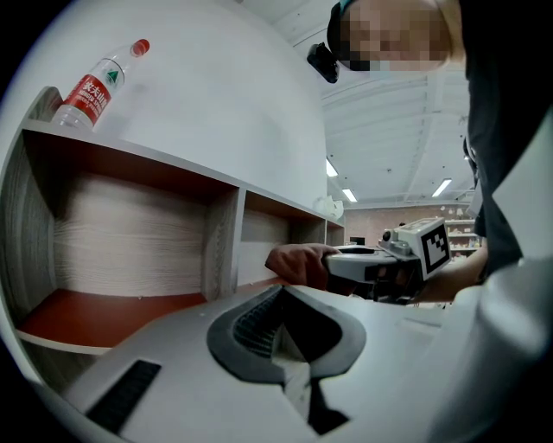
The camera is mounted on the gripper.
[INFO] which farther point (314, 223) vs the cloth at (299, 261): point (314, 223)
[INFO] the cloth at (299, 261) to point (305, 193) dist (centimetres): 45.3
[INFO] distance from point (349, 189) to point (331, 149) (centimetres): 171.5
